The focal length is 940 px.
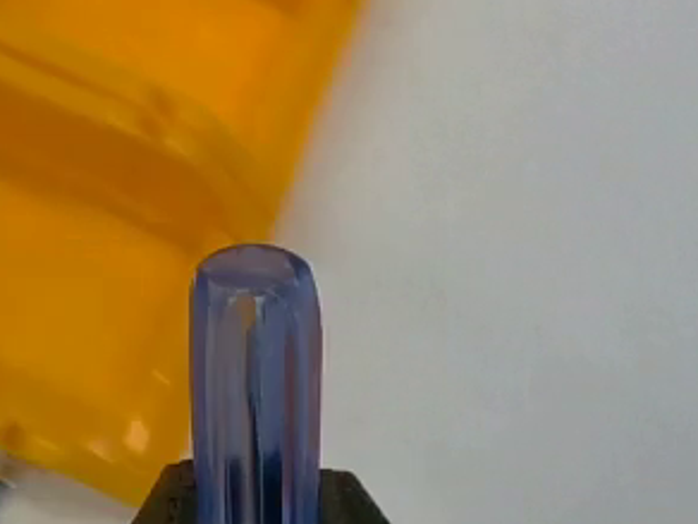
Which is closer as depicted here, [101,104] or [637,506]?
[101,104]

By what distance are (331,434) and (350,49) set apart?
17.2cm

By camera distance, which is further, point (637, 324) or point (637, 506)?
point (637, 324)

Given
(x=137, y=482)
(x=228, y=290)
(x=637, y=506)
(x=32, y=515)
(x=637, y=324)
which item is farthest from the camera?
(x=637, y=324)

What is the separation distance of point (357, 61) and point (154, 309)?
147 mm

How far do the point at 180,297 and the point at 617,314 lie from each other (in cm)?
19.1

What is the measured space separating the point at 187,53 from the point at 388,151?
9.5cm

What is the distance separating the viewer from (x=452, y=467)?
0.380m

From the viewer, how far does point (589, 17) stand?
1.526ft

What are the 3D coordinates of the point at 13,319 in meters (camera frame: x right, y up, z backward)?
(-0.129, -0.022, -0.351)

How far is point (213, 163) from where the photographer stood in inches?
12.92

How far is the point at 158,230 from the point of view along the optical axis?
374mm

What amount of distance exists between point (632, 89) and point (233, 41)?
0.618ft

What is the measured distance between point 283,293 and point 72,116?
21.6cm

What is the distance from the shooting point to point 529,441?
0.392 m

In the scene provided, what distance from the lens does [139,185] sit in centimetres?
34.8

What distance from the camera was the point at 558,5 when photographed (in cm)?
46.3

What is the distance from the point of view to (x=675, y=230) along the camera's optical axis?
1.445ft

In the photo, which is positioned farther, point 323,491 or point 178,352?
point 178,352

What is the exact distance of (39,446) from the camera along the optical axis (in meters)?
0.271

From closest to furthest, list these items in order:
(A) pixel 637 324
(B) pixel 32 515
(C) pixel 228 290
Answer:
1. (C) pixel 228 290
2. (B) pixel 32 515
3. (A) pixel 637 324

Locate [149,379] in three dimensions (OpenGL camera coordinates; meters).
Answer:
(-0.073, -0.043, -0.338)

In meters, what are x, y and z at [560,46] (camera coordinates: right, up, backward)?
(0.097, 0.099, -0.456)
